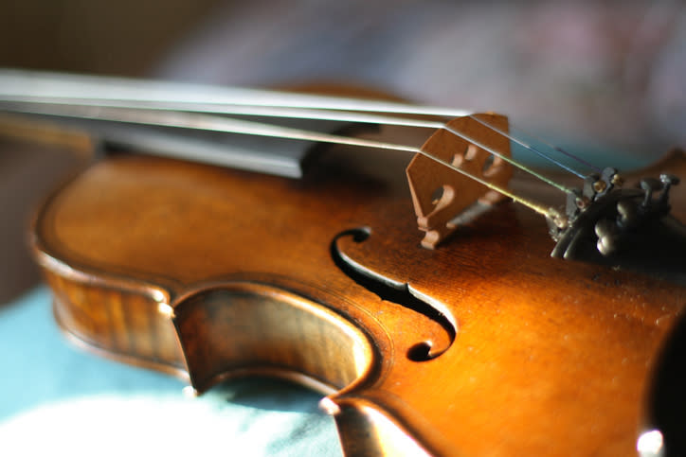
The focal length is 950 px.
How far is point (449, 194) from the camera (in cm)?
28.2
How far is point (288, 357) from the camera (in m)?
0.298
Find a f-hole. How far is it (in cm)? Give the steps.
Position in the image: (392, 294)
Edge pixels: (334, 237), (446, 349)
Size in the image = √((446 − 334)² + (349 − 237)²) = 158 px
True size ≈ 4.5 cm
Distance from the camera = focal length × true size / size in the image = 950 × 4.5 / 158 = 27.1 cm
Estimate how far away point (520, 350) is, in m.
0.238
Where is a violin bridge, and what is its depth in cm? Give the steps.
Position in the image: (455, 184)
Edge pixels: (422, 245), (497, 114)
Size in the image = √((497 − 422)² + (245 − 114)²) = 151 px
True size ≈ 4.5 cm
Distance from the camera = focal length × true size / size in the image = 950 × 4.5 / 151 = 28.3 cm
